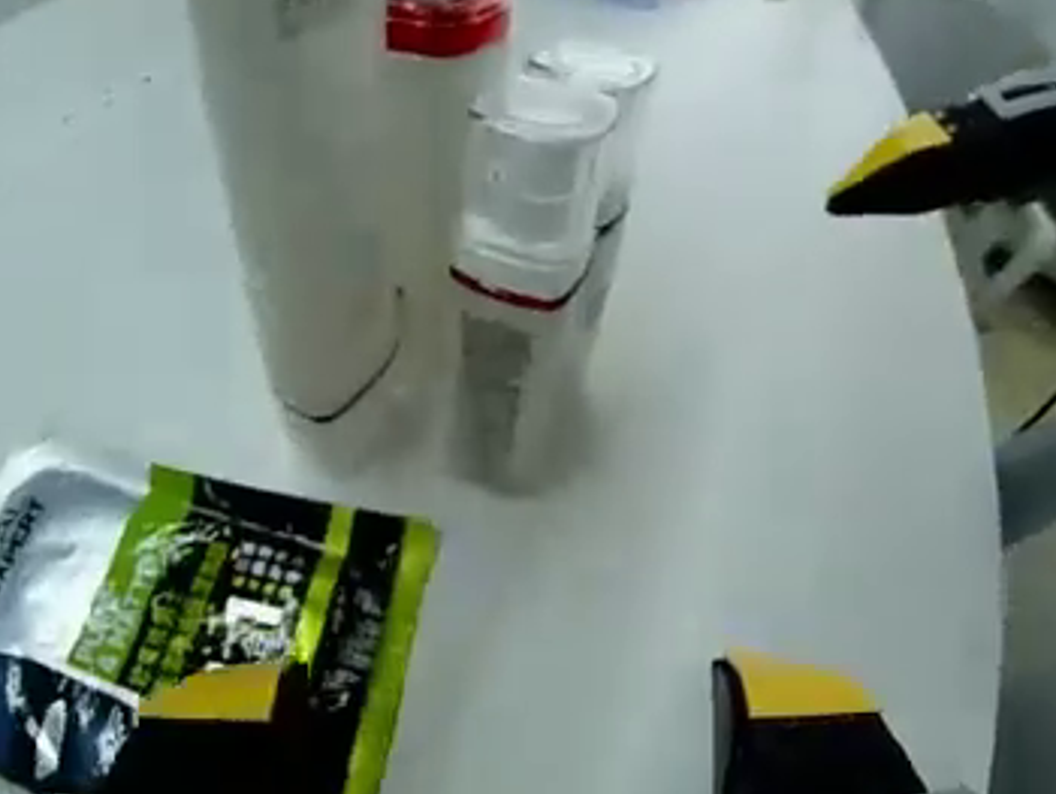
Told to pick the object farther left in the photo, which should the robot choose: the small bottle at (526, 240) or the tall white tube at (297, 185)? the tall white tube
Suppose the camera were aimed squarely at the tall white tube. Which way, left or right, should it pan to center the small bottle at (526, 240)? right
